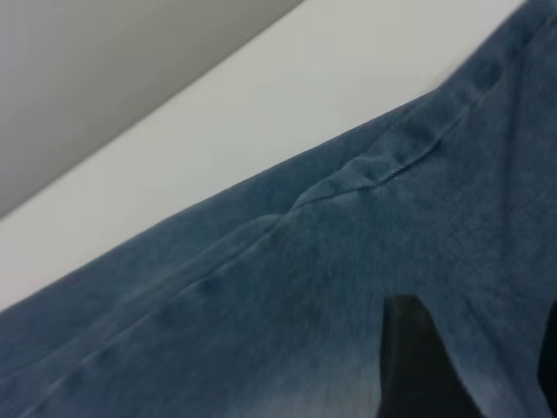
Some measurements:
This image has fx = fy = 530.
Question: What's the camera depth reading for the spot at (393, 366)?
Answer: around 3.6 inches

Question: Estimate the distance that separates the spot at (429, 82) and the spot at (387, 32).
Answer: around 2.4 inches

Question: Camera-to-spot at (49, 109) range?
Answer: around 14.4 inches

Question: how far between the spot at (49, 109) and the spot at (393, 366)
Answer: around 13.4 inches

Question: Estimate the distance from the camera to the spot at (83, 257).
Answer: around 12.5 inches

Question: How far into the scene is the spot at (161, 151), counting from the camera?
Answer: around 13.9 inches

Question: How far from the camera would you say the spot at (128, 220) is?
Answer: around 12.8 inches

